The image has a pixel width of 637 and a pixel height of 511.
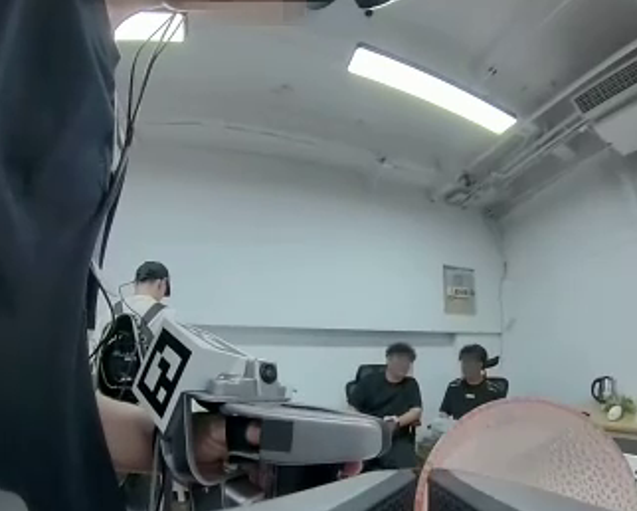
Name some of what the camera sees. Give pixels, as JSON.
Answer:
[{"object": "pink cup", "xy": [560, 446]}]

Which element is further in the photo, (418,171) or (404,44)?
(418,171)

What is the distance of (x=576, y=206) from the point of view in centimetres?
233.2

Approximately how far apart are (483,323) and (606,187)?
6.579 feet

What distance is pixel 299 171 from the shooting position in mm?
3101

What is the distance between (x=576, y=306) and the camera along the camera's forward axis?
84.37 inches

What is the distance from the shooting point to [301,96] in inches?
101.57

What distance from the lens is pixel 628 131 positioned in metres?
1.502

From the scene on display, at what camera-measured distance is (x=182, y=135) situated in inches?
113.72

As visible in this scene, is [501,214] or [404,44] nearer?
[404,44]

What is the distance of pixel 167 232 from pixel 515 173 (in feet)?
11.041

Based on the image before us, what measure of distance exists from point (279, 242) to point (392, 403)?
170.2 centimetres

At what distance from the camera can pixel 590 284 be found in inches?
80.18

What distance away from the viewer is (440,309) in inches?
116.07

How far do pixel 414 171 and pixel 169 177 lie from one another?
90.91 inches

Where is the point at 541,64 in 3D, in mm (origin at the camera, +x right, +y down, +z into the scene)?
(1626, -1682, 1875)

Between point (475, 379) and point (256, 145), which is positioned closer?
point (475, 379)

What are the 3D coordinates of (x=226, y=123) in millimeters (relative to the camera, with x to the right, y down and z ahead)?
(-788, -1083, 2573)
